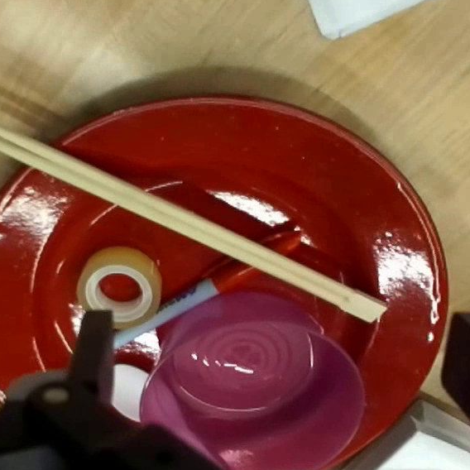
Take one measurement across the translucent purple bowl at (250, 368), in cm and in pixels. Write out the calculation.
Actual size ≈ 11.9 cm
Opposite edges: (166, 332), (352, 436)
Size in the image = sqrt((352 - 166)^2 + (436 - 332)^2) = 213 px
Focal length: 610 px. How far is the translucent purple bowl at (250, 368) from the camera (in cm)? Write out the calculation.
Distance = focal length * actual size / size in the image = 610 * 11.9 / 213 = 34.1 cm
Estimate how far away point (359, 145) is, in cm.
27.6
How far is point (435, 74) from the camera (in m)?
0.283
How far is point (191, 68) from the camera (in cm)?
28.3
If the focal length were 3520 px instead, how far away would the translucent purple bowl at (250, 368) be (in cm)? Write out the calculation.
Distance = focal length * actual size / size in the image = 3520 * 11.9 / 213 = 196.7 cm
